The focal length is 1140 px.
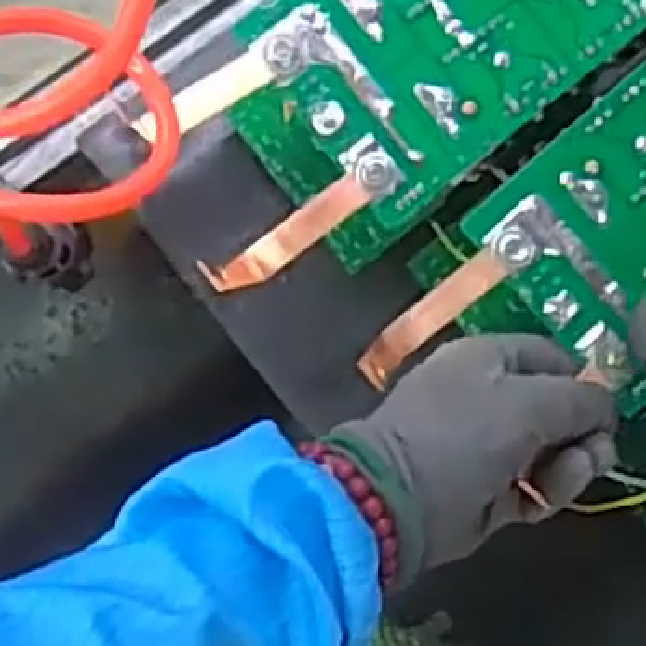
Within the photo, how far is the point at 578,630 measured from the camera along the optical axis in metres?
0.622

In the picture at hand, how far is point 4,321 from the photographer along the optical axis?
1307mm

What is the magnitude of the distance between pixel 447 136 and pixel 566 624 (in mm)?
287

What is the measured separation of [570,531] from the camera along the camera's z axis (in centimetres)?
62.5

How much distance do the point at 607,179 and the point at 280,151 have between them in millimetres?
173

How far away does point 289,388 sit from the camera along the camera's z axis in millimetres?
623

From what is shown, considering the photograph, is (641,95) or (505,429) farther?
(641,95)

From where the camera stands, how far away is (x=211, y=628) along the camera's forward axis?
35.6 centimetres

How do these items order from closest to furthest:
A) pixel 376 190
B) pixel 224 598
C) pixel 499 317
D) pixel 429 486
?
1. pixel 224 598
2. pixel 429 486
3. pixel 376 190
4. pixel 499 317

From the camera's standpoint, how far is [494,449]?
437 millimetres

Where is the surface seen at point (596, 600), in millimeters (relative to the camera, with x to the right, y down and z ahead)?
(149, 150, 621)

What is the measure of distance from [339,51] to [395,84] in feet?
0.093

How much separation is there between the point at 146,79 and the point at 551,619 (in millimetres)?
387

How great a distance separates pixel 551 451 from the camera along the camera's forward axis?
46.6cm

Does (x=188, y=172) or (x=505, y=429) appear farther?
(x=188, y=172)

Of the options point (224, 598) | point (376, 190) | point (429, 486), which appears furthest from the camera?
point (376, 190)

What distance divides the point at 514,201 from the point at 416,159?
0.048m

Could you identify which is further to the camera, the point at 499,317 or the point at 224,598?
the point at 499,317

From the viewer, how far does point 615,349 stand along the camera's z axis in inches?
19.24

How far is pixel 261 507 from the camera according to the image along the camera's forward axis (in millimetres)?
377

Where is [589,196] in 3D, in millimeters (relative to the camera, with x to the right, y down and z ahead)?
(117, -56, 495)

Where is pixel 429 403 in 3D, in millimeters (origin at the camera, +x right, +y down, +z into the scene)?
(41, 30, 437)

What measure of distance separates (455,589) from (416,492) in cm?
22.9
